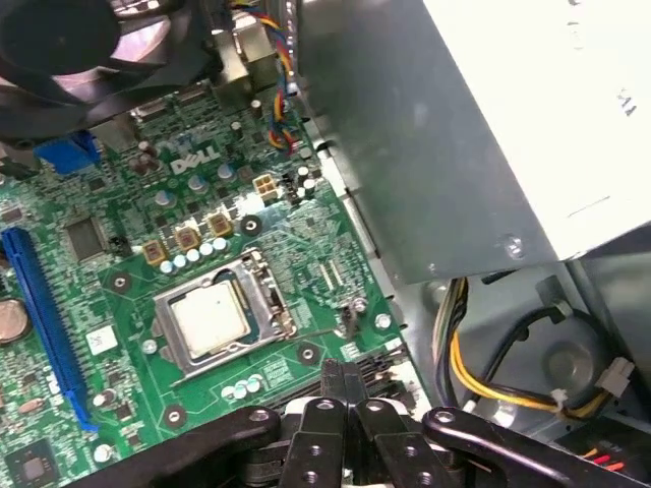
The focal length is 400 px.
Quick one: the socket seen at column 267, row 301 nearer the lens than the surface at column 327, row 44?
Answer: no
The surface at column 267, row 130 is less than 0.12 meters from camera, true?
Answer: no
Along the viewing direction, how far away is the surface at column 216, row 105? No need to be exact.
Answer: ~0.23 meters
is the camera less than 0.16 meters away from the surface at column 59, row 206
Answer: no
